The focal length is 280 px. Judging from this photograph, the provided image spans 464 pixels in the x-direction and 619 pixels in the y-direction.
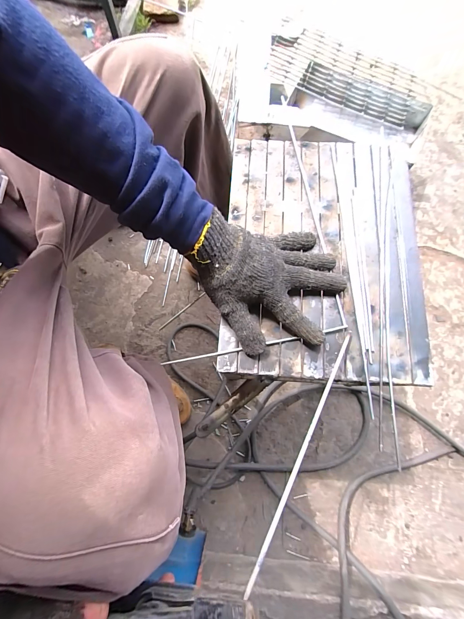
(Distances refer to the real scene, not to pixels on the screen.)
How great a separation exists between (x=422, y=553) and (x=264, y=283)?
73.5 cm

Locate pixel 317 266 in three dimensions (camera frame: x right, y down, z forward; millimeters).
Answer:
(107, -53, 345)

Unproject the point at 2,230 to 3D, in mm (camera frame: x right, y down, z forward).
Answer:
(-280, -96, 337)

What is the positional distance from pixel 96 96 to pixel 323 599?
2.586ft

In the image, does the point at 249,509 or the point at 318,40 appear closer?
the point at 249,509

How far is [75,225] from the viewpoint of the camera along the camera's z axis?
1.070ft

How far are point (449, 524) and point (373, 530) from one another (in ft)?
0.563

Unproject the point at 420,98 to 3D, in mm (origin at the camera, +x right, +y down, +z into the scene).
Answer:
(505, -567, 742)

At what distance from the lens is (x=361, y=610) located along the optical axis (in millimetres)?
496

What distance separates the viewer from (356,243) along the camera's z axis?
0.369 metres

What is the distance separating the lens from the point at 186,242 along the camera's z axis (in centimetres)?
26.7

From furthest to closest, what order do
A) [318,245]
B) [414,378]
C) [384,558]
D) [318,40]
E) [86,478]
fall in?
[318,40] > [384,558] > [318,245] > [414,378] > [86,478]

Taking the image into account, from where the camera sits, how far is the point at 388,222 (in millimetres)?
382

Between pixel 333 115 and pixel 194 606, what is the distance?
1.068 metres

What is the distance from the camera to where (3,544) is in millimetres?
139

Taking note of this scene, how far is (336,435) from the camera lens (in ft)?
2.198

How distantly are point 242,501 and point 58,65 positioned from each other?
2.511 ft

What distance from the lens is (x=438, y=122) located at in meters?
0.948

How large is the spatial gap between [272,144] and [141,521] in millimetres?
466

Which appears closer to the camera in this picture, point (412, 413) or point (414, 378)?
point (414, 378)

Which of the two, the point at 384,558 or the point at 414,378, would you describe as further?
the point at 384,558

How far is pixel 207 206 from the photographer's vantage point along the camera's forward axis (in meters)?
0.285

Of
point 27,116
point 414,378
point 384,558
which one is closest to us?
point 27,116
